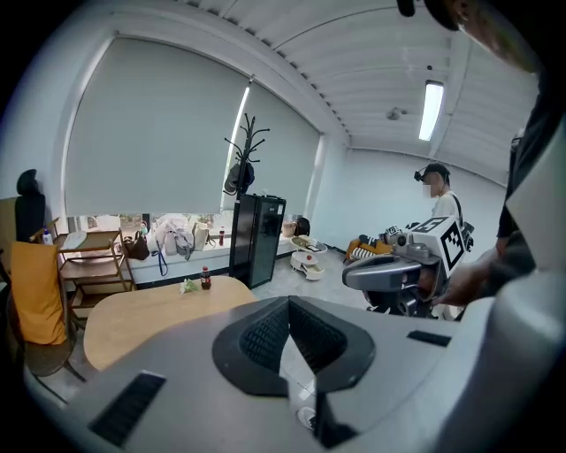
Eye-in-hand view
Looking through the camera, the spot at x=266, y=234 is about 4.6 feet away.
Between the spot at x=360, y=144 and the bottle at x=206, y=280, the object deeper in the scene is the spot at x=360, y=144.
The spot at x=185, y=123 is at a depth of 3.1 feet.
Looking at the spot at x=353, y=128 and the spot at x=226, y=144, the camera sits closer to the spot at x=226, y=144.
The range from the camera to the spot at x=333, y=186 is 9.7 feet.
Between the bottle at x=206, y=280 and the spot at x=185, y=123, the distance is 4.9 feet.
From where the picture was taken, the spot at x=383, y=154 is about 8.1 feet away.
